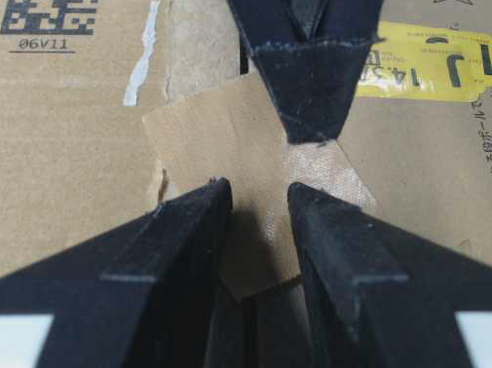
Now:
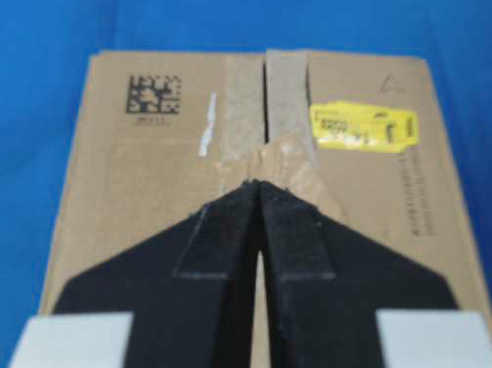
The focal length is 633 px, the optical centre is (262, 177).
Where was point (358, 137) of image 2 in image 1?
[401, 77]
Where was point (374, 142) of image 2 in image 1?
[429, 85]
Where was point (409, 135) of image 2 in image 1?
[486, 74]
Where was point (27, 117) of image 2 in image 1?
out of view
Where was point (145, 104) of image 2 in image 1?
[36, 19]
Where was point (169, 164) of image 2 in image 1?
[68, 120]
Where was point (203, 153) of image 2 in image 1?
[131, 101]
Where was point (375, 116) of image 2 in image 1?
[428, 42]
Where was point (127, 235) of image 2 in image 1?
out of view
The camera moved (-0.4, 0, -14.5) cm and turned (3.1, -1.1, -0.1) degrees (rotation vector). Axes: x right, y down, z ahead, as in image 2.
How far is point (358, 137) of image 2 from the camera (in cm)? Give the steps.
In image 1: (401, 77)
Lens distortion: small
Corrected for the turn = (401, 77) rotated by (-3.1, 1.1, 0.1) degrees = (413, 112)
Parallax in x = 413 - 358 = 55 px
Pixels from centre = 413 - 262 = 151 px
Depth = (focal length · move right - pixels from centre · move ahead) / parallax = (633 · (-0.4) - 151 · (-14.5)) / 55 = (-253.2 - (-2189.5)) / 55 = 1936.3 / 55 = 35.2 cm
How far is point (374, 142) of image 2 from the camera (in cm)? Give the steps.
In image 1: (429, 85)
Lens distortion: small
Corrected for the turn = (429, 85) rotated by (-3.1, 1.1, 0.1) degrees = (441, 120)
Parallax in x = 441 - 374 = 67 px
Pixels from centre = 441 - 262 = 179 px
Depth = (focal length · move right - pixels from centre · move ahead) / parallax = (633 · (-0.4) - 179 · (-14.5)) / 67 = (-253.2 - (-2595.5)) / 67 = 2342.3 / 67 = 35.0 cm
